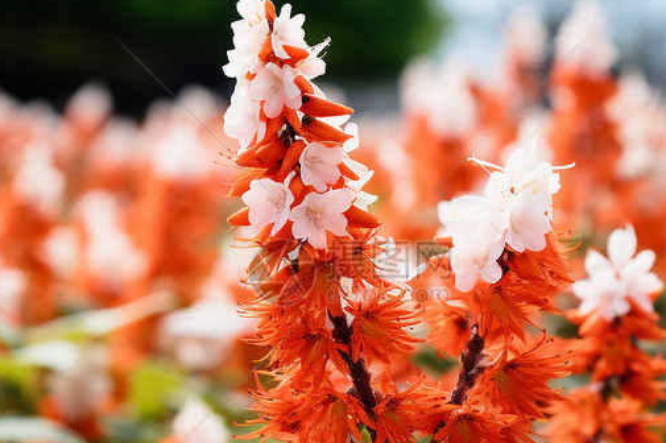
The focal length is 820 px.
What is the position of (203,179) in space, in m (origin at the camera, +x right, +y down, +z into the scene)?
(-0.66, -0.21, 4.25)

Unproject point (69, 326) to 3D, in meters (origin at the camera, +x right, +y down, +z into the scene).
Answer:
(-0.92, 0.37, 2.88)

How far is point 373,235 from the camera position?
1.11 m

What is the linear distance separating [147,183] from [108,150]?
2270mm

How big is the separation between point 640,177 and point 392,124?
18.6ft

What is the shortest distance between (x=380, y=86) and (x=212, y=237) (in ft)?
94.1

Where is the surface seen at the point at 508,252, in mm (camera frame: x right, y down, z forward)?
(232, 41, 1081)

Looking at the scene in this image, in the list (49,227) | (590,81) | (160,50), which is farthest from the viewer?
(160,50)

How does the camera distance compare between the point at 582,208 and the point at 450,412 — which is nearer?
the point at 450,412

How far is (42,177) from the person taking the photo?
385 cm

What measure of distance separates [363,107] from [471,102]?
14.3 m

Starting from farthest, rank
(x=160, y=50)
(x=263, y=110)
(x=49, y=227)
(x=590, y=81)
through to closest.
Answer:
(x=160, y=50), (x=49, y=227), (x=590, y=81), (x=263, y=110)

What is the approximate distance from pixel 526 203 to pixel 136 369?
8.00 feet

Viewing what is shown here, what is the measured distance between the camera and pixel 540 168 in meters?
1.05

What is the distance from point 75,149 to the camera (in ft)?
26.5

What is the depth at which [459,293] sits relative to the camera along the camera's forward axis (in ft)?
3.91

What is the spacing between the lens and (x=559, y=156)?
3.29 meters

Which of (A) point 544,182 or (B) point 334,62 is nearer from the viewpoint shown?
(A) point 544,182

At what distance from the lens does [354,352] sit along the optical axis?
105cm

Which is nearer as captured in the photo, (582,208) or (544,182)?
(544,182)

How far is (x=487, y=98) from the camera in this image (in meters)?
3.80

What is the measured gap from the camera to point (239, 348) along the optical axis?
3.30 metres

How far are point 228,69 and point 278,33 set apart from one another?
0.08 meters
